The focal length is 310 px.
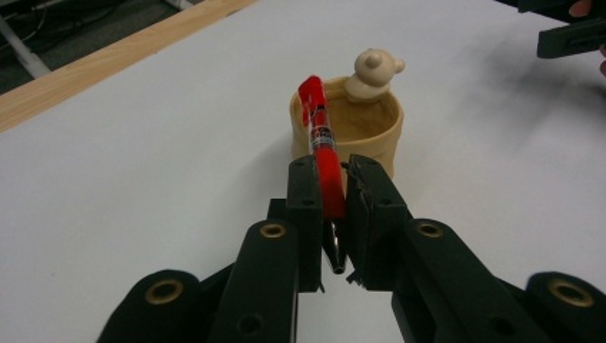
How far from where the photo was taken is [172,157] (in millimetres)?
285

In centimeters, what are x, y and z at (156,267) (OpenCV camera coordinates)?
(-10.7, 7.0, 22.6)

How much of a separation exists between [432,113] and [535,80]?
143 millimetres

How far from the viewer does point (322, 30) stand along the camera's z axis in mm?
411

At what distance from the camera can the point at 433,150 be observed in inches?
11.46

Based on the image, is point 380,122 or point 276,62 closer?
point 380,122

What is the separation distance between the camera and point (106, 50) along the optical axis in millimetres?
419

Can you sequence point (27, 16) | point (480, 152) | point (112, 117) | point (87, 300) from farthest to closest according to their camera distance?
point (27, 16)
point (112, 117)
point (480, 152)
point (87, 300)

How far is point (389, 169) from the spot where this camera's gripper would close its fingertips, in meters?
0.138

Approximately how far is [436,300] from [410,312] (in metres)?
0.015

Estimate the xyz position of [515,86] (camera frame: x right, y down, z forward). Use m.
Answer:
(0.239, -0.096, 0.347)

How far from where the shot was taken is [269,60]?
1.219 ft

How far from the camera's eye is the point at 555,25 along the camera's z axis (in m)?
0.422

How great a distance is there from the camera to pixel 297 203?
0.261 feet

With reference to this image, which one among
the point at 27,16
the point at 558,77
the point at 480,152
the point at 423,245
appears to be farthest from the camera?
the point at 27,16

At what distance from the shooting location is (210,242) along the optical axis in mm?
237

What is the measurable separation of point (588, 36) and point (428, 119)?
0.435ft

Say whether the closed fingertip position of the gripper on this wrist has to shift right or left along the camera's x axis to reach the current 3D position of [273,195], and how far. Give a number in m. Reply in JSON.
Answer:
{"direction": "left", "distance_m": 0.034}

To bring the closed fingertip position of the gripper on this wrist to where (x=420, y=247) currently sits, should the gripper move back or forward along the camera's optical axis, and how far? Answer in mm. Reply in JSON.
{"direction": "back", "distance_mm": 47}

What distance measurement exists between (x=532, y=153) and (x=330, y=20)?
0.294 meters

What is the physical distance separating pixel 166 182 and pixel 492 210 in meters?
0.276

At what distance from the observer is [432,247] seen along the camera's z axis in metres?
0.067

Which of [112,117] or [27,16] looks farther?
[27,16]

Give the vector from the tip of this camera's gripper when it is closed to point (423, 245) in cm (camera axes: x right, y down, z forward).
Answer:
(1.7, 0.9, -4.6)

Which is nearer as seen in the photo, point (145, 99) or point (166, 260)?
point (166, 260)

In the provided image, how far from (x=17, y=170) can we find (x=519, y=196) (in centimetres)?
44.2

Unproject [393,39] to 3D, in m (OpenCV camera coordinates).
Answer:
(0.117, -0.171, 0.399)
